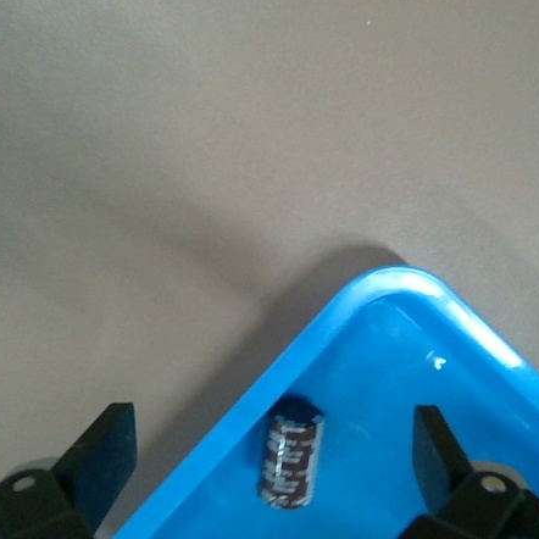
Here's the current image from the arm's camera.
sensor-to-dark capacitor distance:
230mm
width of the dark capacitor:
27mm
